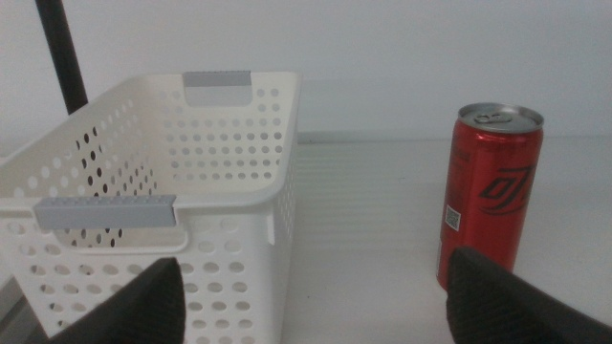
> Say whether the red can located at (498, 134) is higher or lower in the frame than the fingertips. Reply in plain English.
In the frame, the red can located at (498, 134) appears higher than the fingertips.
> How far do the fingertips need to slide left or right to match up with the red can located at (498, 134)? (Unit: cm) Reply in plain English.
The lateral move that lines the hand up with the red can is 11.3 centimeters to the right.
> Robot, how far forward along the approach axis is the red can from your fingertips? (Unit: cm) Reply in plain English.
Depth-wise, along the approach, the red can lies in front of the fingers by 15.5 centimeters.
